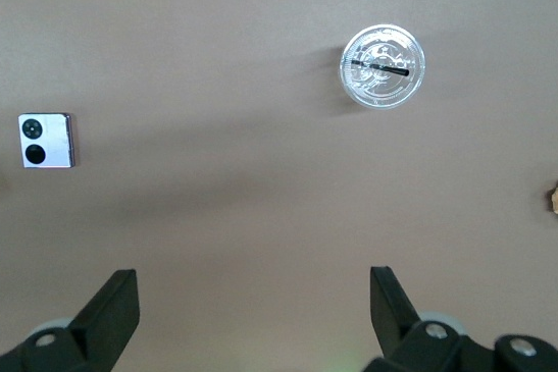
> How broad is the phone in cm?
8.1 cm
